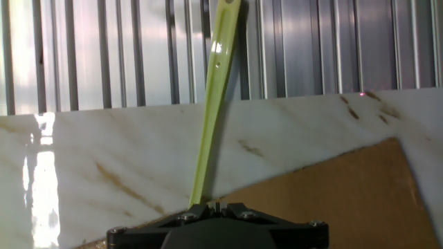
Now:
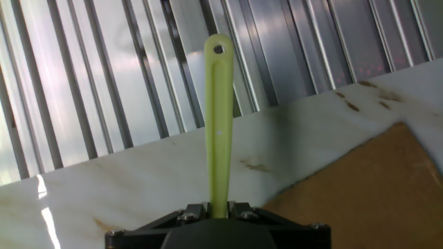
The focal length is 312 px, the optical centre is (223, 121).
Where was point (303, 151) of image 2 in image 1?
[298, 144]
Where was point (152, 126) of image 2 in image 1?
[166, 92]
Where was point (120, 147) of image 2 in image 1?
[134, 104]
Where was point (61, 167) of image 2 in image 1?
[76, 109]
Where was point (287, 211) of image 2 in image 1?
[271, 196]
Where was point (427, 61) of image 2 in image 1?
[433, 86]
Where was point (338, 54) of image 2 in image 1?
[352, 63]
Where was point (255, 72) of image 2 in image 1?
[270, 63]
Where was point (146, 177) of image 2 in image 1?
[151, 137]
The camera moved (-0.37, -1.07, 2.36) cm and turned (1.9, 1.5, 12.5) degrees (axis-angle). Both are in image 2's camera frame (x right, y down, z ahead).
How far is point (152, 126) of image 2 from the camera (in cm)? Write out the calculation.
Same point in image 1: (166, 92)
Lens distortion: small
Without the rotation = (166, 92) rotated by (-1.9, -1.5, -12.5) degrees = (154, 116)
Shift in y = 116 - 126 = -10 px
Pixels from centre = 116 - 121 = -5 px
Depth = (focal length · move down - pixels from centre · move ahead) / shift = (312 · (-1.07) - (-5) · 2.36) / (-10) = (-333.84 - (-11.8)) / (-10) = -322.04 / (-10) = 32.2 cm
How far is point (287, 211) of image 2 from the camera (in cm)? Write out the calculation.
Same point in image 1: (271, 196)
Lens distortion: small
Without the rotation = (271, 196) rotated by (-1.9, -1.5, -12.5) degrees = (279, 195)
Shift in y = 195 - 211 = -16 px
Pixels from centre = 195 - 121 = 74 px
Depth = (focal length · move down - pixels from centre · move ahead) / shift = (312 · (-1.07) - 74 · 2.36) / (-16) = (-333.84 - 174.64) / (-16) = -508.48 / (-16) = 31.8 cm
